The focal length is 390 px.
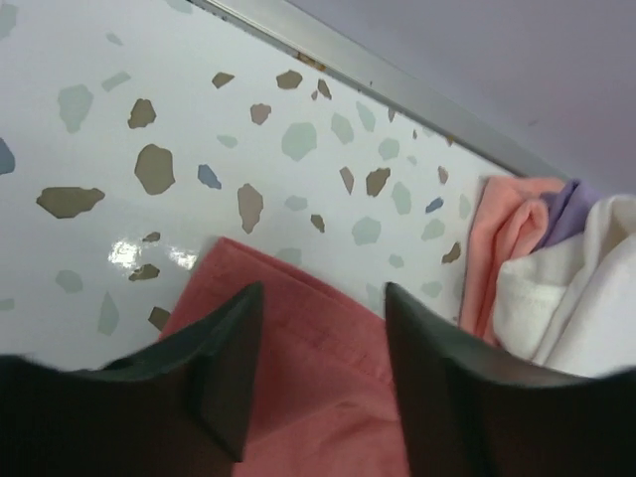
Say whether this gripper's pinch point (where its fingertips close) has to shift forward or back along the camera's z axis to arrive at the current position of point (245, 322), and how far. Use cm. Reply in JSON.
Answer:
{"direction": "back", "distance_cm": 3.7}

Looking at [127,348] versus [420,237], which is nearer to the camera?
[127,348]

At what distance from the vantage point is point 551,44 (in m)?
0.20

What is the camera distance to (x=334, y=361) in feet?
0.59

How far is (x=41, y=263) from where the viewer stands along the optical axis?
0.425 feet

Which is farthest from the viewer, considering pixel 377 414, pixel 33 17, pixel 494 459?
pixel 377 414

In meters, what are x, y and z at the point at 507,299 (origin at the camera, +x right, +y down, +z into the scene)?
(0.099, 0.030, 0.212)

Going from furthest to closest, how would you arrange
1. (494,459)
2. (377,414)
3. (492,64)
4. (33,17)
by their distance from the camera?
(492,64) > (377,414) > (33,17) > (494,459)

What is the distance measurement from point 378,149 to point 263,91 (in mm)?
69

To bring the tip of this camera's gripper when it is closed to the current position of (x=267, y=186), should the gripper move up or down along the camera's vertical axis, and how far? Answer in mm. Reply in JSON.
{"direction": "up", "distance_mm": 44}

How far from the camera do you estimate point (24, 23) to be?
126 mm

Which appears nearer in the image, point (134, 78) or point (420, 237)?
point (134, 78)

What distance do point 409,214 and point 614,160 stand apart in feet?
0.69

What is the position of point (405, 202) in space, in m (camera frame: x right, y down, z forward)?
(0.045, -0.024, 0.221)

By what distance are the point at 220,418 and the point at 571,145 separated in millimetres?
317

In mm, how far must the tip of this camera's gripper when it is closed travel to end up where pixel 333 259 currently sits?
47

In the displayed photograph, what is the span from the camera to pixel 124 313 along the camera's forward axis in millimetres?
144

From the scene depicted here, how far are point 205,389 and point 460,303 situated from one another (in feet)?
0.68

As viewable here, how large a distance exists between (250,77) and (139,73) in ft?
0.15

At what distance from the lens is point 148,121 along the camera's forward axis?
0.15 m

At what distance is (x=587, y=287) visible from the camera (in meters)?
0.20

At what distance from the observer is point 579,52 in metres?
0.20

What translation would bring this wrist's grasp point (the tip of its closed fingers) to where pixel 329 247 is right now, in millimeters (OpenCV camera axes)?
(3, -16, 44)

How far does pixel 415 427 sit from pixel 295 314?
0.09m

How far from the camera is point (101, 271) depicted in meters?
0.14

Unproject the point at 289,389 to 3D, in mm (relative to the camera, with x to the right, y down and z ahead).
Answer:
(-16, 62, 168)
